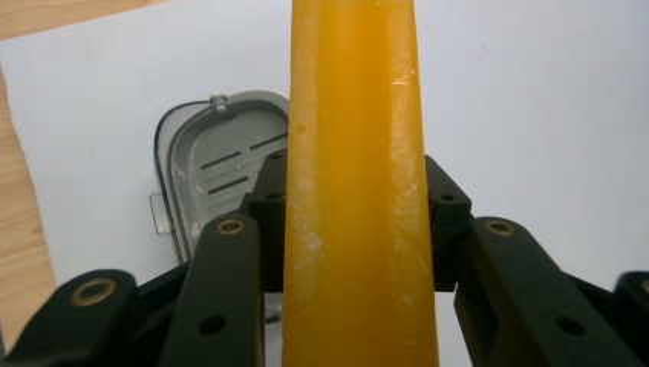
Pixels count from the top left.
Which is the more faraway one, the spot at column 143, row 352 or the spot at column 602, row 103? Answer: the spot at column 602, row 103
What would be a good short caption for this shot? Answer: Gripper's view over a white sheet
Please report the distance between the lens and the grey dish @ column 213, row 164. A rough figure will do. Answer: 20 cm
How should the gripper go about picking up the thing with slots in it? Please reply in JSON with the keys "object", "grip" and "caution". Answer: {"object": "grey slotted dish with a clear cover", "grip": "hold it gently by opposite sides of the outer rim", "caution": "avoid squeezing the clear cover or pulling on its hinge"}
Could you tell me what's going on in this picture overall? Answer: Black jointed gripper parts reach in from the bottom, with a long yellow-orange bar running down the middle of the view. Behind them, a grey slotted dish with a clear cover sits on a white sheet, and a light wood surface shows at the left.
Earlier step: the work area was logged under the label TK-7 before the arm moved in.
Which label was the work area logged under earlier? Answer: The work area was logged under the label TK-7.
In this picture, how far from the camera is the spot at column 114, row 25? A rough figure will do. Answer: 24 cm
